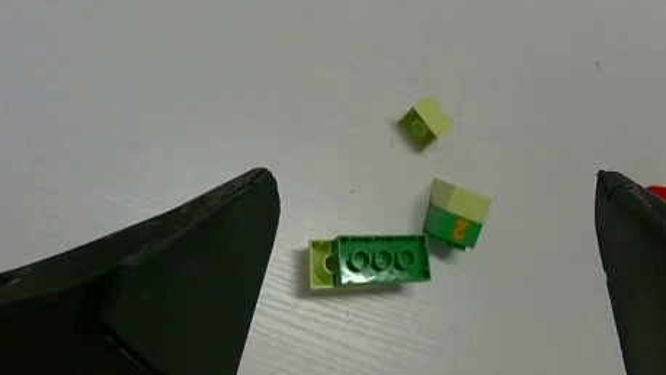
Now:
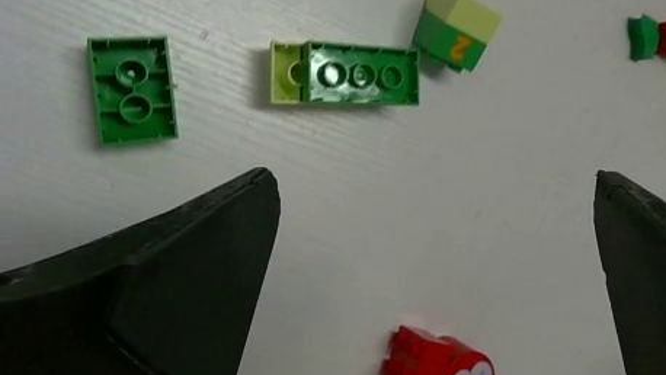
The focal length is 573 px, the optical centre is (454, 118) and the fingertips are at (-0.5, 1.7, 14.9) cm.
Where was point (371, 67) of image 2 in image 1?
[389, 252]
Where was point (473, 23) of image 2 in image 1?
[468, 208]
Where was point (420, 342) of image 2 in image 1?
out of view
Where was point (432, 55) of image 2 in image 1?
[439, 239]
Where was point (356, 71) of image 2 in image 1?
[377, 257]
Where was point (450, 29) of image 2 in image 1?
[450, 215]
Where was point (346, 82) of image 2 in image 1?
[370, 266]
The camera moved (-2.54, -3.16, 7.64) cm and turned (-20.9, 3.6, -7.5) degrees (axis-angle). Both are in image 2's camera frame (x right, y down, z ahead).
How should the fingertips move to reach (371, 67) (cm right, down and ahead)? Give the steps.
Match in image 1: (389, 252)
Lens distortion: small
Corrected for the turn = (389, 252) rotated by (20.9, -3.6, 7.5) degrees = (350, 29)
Disparity in y = 29 - 67 = -38 px
Pixels from centre = 29 - 118 = -89 px
Depth = (focal length × move down - pixels from centre × move ahead) / disparity = (573 × (-3.16) - (-89) × 7.64) / (-38) = (-1810.68 - (-679.96)) / (-38) = -1130.72 / (-38) = 29.8 cm
Right of the camera = (x - centre x) × depth / focal length = (371 - 454) × 29.8 / 573 = -4.3 cm
Down from the camera = (y - centre y) × depth / focal length = (67 - 118) × 29.8 / 573 = -2.7 cm
Offset = (right, down, depth) - fingertips = (-4.3, -2.7, 29.8) - (-0.5, 1.7, 14.9) = (-3.8, -4.4, 14.9) cm
If I closed now, would that point be between the fingertips? no
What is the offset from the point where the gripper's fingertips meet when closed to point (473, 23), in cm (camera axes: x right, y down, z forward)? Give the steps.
Match in image 1: (468, 208)
Lens distortion: small
Corrected for the turn = (468, 208) rotated by (20.9, -3.6, 7.5) degrees = (434, -4)
Disparity in x = 434 - 473 = -39 px
Pixels from centre = 434 - 454 = -20 px
Depth = (focal length × move right - pixels from centre × move ahead) / disparity = (573 × (-2.54) - (-20) × 7.64) / (-39) = (-1455.42 - (-152.8)) / (-39) = -1302.62 / (-39) = 33.4 cm
Right of the camera = (x - centre x) × depth / focal length = (473 - 454) × 33.4 / 573 = 1.1 cm
Down from the camera = (y - centre y) × depth / focal length = (23 - 118) × 33.4 / 573 = -5.5 cm
Offset = (right, down, depth) - fingertips = (1.1, -5.5, 33.4) - (-0.5, 1.7, 14.9) = (1.6, -7.2, 18.5) cm
If I closed now, would that point be between the fingertips? no
